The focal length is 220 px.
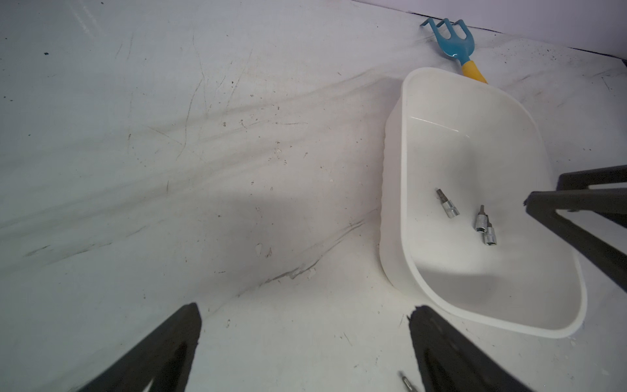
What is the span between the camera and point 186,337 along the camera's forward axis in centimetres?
8.6

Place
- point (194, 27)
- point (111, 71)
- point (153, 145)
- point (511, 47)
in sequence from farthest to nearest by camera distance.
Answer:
point (511, 47) > point (194, 27) > point (111, 71) > point (153, 145)

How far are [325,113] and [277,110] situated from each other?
6.2cm

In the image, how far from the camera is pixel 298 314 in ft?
0.649

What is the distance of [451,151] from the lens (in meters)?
0.297

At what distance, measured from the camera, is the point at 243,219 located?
0.221 metres

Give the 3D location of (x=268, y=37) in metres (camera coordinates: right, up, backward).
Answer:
(-0.059, 0.216, -0.326)

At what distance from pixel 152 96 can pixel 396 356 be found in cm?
36.2

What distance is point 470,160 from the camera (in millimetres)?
296

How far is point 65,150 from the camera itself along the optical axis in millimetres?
217

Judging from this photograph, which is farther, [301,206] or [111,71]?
[111,71]

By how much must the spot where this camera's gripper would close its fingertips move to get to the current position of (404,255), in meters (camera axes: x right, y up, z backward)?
(0.072, 0.006, -0.070)

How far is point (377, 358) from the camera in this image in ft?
0.640

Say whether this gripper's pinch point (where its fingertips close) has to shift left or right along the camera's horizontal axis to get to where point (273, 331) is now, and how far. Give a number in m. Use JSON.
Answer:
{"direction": "left", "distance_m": 0.030}

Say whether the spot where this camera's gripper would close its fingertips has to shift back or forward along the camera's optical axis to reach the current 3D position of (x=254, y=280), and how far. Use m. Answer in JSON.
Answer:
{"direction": "forward", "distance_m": 0.107}

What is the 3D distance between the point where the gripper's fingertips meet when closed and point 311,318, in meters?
0.117

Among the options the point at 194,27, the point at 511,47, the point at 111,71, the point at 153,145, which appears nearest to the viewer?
the point at 153,145

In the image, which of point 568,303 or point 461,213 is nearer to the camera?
point 568,303

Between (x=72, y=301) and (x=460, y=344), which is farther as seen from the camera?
(x=72, y=301)

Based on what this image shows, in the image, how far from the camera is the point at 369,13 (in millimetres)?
389

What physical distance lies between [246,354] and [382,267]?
14.5cm

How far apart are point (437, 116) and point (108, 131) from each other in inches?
15.50

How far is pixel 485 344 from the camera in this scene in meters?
0.215

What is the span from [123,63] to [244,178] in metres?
0.206

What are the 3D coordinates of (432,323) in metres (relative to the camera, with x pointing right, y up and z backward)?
(0.047, -0.046, -0.083)

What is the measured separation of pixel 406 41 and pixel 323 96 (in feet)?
0.675

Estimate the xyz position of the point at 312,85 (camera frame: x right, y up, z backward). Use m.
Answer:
(0.005, 0.139, -0.303)
